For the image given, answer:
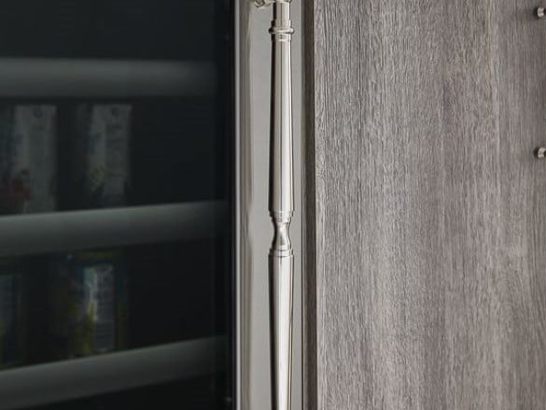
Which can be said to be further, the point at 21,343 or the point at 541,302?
the point at 541,302

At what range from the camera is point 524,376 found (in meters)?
1.00

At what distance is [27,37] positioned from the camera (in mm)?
668

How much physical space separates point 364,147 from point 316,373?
25 cm

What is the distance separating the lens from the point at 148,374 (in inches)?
28.6

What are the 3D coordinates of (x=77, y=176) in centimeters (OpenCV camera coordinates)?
(-18, -3, 69)

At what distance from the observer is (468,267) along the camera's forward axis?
94 cm

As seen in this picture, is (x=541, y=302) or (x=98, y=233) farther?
(x=541, y=302)

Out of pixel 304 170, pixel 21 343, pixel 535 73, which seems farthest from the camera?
pixel 535 73

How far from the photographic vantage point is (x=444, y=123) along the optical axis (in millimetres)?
916

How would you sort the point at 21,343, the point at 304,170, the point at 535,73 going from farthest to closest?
1. the point at 535,73
2. the point at 304,170
3. the point at 21,343

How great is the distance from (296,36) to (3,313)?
40 centimetres

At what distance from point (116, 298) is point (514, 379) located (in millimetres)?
560

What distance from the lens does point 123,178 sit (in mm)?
714

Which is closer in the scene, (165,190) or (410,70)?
(165,190)

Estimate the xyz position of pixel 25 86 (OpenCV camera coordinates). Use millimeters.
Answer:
(-214, -102, 664)

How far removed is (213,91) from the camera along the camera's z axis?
76 cm

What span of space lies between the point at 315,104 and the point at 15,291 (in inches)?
14.0

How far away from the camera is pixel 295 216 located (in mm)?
807

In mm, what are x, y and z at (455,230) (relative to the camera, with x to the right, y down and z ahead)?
(223, 31, 929)

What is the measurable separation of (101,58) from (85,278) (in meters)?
0.20

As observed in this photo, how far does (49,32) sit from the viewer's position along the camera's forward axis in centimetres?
68

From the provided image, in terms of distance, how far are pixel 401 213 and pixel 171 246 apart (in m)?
0.28
